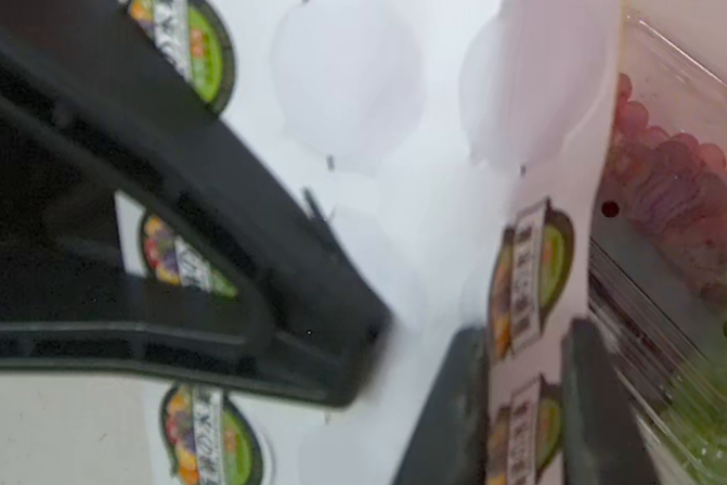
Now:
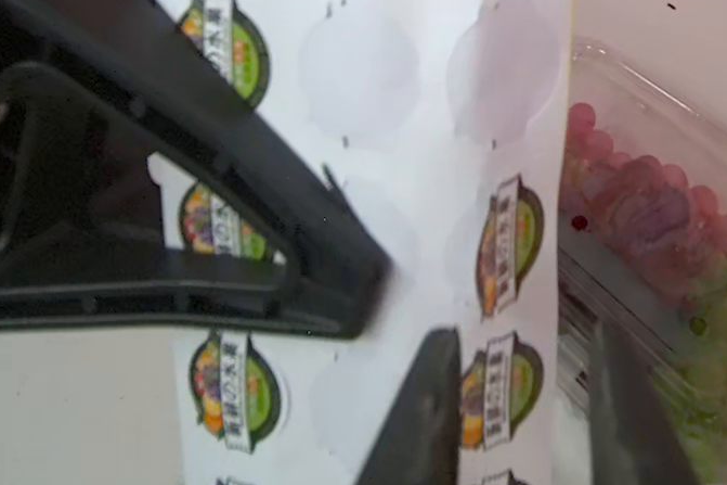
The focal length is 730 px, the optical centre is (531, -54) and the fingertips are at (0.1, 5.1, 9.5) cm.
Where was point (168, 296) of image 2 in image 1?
[121, 341]
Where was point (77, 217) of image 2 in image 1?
[28, 230]
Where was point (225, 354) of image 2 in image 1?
[199, 401]
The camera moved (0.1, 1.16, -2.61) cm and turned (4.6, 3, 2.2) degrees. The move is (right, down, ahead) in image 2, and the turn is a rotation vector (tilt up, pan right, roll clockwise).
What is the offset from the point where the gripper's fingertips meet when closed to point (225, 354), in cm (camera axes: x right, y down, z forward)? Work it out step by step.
Match in image 1: (199, 401)
Lens distortion: small
With the camera's turn undone = (199, 401) rotated by (-4.6, -3, -2.2) degrees = (151, 515)
Parallax in y = 515 - 354 = 161 px
Pixels from centre = 515 - (-54) = 569 px
Depth = (focal length * move down - pixels from centre * move ahead) / parallax = (730 * 1.16 - 569 * (-2.61)) / 161 = (846.8 - (-1485.09)) / 161 = 2331.89 / 161 = 14.5 cm
Right of the camera ~ -6.1 cm
Down from the camera ~ 7.5 cm
Offset = (right, down, depth) - fingertips = (-6.1, 7.5, 14.5) - (0.1, 5.1, 9.5) = (-6.2, 2.4, 5.0) cm
Is that point where the fingertips would close? no
